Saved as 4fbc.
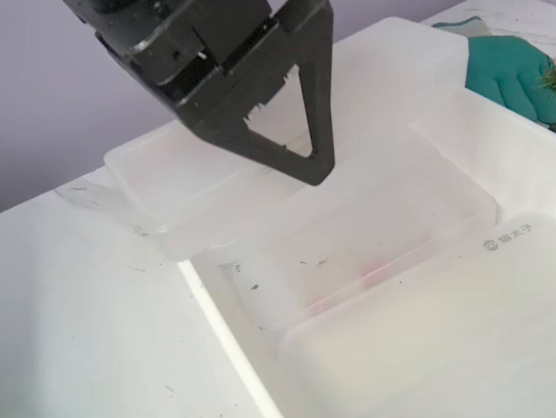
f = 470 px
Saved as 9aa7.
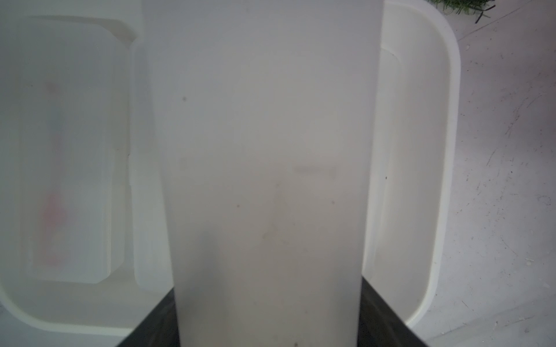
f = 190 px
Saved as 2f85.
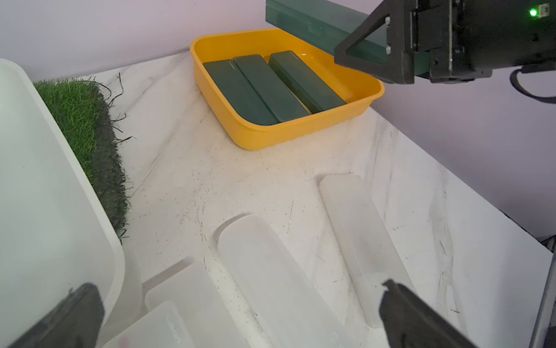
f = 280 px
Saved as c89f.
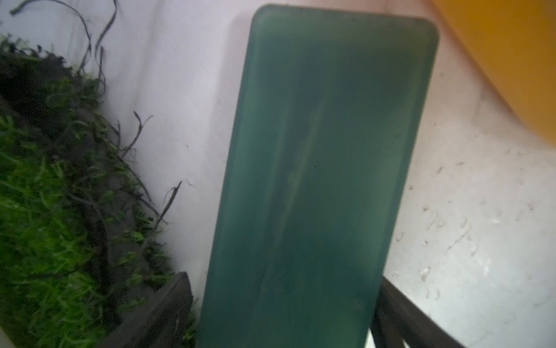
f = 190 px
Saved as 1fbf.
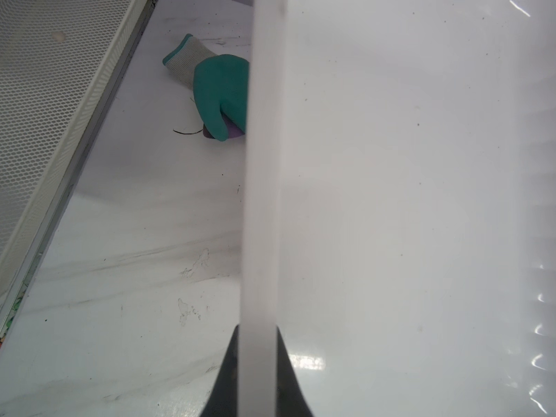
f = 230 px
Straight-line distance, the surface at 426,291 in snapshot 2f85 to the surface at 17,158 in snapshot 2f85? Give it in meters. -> Straight line: 0.561 m.
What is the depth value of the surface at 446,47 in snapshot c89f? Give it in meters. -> The camera is 0.086 m from the surface at 446,47 in snapshot c89f.
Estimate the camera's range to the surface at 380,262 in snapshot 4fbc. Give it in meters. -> Maybe 0.318 m.
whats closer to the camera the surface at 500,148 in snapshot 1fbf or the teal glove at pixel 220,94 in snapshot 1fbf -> Closer: the surface at 500,148 in snapshot 1fbf
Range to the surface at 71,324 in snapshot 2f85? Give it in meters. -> 0.077 m from the camera.
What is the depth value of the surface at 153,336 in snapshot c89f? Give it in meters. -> Somewhere near 0.070 m.
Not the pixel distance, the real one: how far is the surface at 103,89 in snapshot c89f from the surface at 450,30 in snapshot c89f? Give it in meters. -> I get 0.184 m.
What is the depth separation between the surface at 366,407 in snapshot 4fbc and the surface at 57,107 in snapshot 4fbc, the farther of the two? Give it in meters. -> Depth difference is 0.303 m.
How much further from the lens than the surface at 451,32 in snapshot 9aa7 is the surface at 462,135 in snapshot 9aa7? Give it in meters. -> Roughly 0.080 m.
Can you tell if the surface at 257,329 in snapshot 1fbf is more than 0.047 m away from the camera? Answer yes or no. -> Yes.
